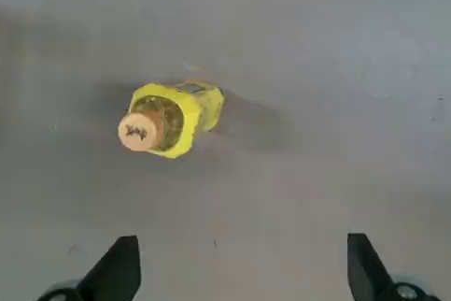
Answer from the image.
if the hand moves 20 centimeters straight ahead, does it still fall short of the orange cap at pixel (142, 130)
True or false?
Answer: false
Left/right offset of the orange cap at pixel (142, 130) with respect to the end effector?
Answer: Maybe 8.3 centimeters to the left.
